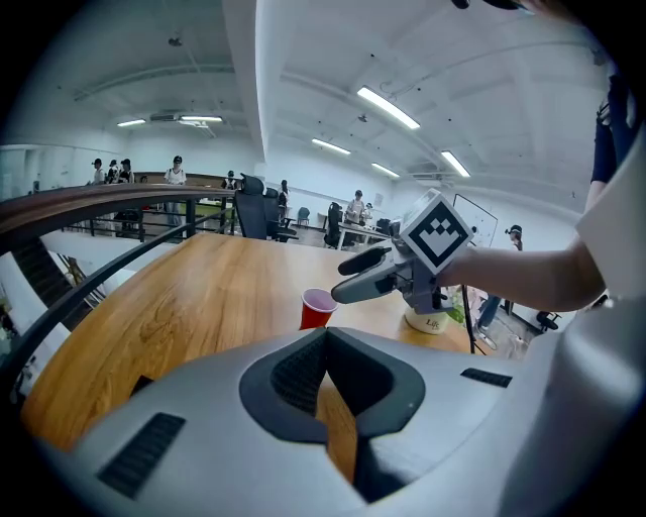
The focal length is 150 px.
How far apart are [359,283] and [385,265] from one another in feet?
0.126

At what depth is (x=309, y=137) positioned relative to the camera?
4.575 metres

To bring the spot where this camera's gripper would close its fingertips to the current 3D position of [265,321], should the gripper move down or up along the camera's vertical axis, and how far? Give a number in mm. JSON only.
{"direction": "down", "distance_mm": 85}

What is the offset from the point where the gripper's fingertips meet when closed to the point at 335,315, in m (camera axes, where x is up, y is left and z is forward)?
(-0.099, -0.022, 0.258)

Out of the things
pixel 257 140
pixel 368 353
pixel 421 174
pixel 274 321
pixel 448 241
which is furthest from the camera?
pixel 421 174

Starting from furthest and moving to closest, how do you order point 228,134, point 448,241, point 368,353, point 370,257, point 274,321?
point 228,134 → point 274,321 → point 370,257 → point 448,241 → point 368,353

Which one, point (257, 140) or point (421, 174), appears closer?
point (257, 140)

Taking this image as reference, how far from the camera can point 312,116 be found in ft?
11.028

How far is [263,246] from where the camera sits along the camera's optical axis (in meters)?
0.724

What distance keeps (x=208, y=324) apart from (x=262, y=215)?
140.3 centimetres

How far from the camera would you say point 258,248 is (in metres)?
0.683

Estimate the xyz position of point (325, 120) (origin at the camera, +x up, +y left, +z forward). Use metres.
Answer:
(3.840, -0.052, 3.501)

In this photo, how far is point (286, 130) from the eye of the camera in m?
4.208

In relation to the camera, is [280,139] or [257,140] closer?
[257,140]

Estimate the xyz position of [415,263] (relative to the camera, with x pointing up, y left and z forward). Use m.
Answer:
(-0.009, -0.101, 0.154)

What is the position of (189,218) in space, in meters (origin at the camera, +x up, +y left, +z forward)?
(0.228, 0.836, 0.753)

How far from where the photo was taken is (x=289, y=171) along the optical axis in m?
5.033

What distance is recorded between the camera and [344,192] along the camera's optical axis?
5.711 meters

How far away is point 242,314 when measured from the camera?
0.288m

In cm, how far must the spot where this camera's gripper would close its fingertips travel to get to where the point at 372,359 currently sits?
4.8

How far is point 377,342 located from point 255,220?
1.454 meters

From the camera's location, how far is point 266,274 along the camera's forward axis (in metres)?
0.480

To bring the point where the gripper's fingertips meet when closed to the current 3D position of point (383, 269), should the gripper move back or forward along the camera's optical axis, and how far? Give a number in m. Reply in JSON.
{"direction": "forward", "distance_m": 0.063}

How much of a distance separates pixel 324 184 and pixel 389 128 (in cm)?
294.0

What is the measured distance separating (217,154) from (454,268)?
6318mm

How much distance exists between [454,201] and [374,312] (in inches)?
93.94

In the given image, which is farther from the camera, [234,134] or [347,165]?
[347,165]
